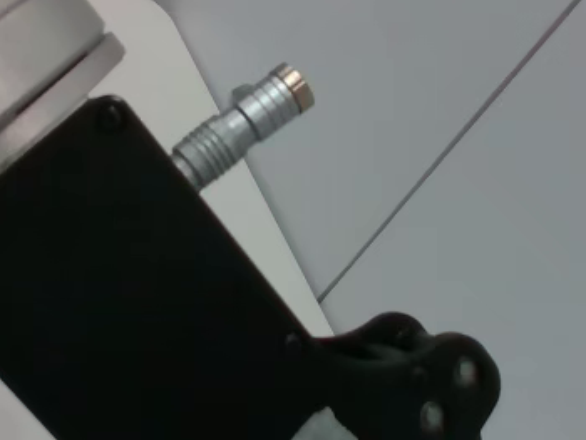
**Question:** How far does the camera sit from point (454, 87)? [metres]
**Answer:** 0.505 m

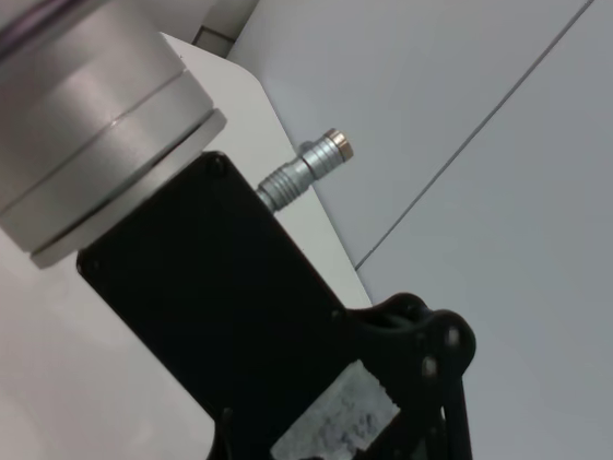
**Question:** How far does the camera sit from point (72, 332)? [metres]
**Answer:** 0.321 m

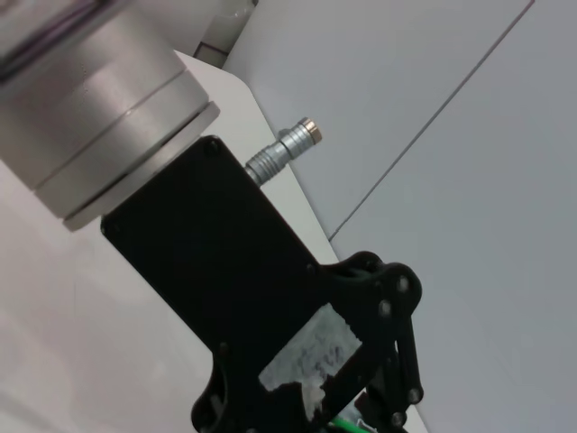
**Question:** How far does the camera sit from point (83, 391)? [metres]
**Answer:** 0.276 m

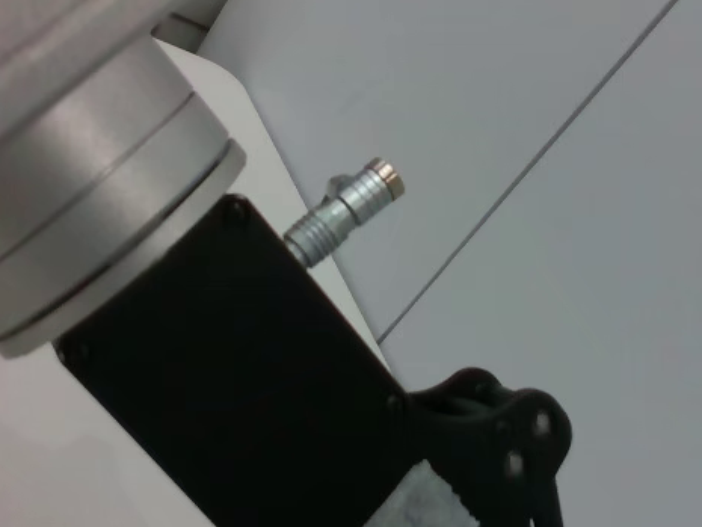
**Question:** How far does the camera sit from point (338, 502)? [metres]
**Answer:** 0.145 m

